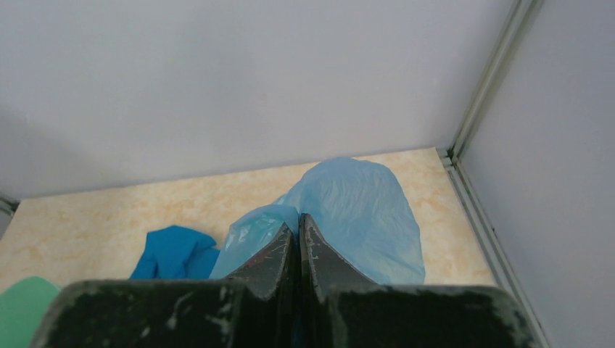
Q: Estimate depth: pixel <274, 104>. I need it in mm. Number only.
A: 667
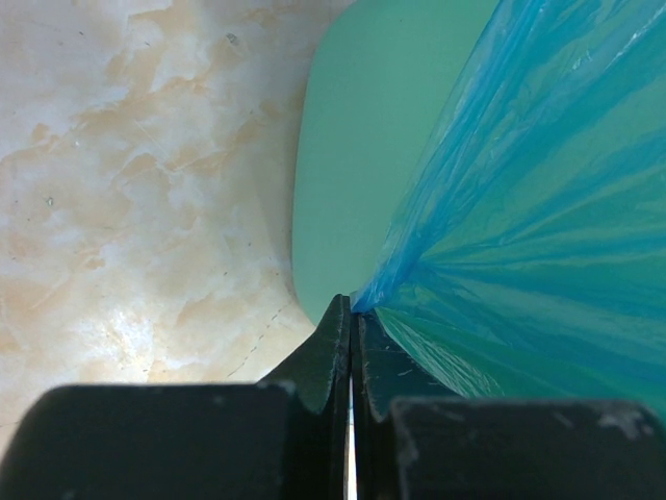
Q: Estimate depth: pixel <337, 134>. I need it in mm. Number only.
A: 229
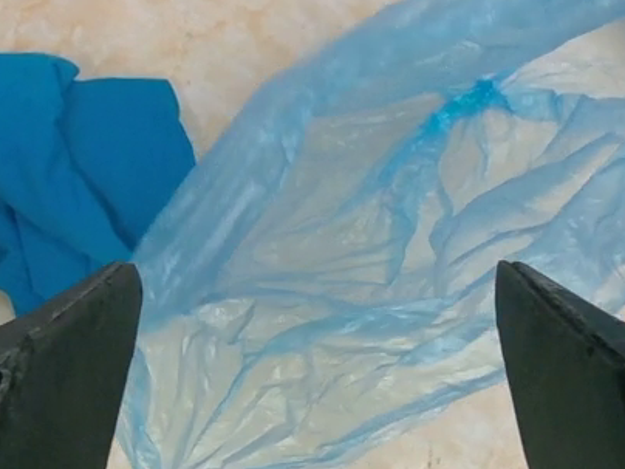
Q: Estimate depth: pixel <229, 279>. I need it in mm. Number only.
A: 498
